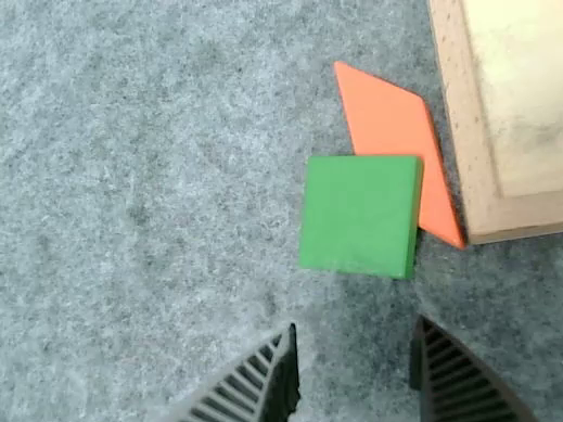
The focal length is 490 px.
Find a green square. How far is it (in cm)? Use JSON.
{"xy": [362, 197], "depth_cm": 14.4}
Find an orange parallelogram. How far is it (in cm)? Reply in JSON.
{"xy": [388, 119], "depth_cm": 15.4}
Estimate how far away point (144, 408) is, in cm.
15.7
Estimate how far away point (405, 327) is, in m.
0.143
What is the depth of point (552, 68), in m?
0.146
